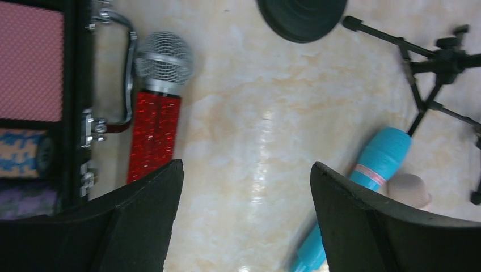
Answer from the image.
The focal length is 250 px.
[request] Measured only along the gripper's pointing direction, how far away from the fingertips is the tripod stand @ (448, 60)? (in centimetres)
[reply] 15.0 cm
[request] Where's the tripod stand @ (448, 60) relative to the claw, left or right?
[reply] Right
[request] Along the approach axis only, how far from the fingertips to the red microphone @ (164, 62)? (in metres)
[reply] 0.091 m
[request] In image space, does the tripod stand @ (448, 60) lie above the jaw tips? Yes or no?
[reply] Yes
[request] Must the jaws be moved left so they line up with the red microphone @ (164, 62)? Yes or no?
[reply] Yes
